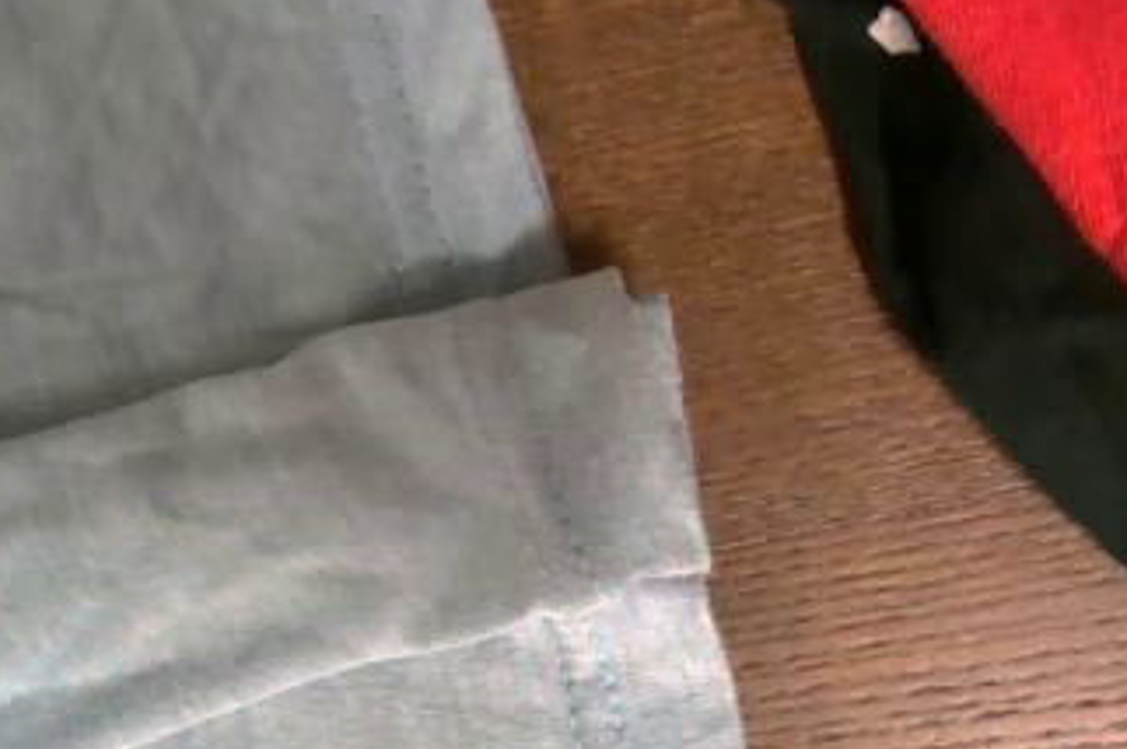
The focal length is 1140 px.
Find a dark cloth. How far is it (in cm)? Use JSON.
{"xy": [1100, 397], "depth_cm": 13.0}
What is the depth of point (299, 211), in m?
0.148
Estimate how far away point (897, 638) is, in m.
0.150
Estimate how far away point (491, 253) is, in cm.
14.7
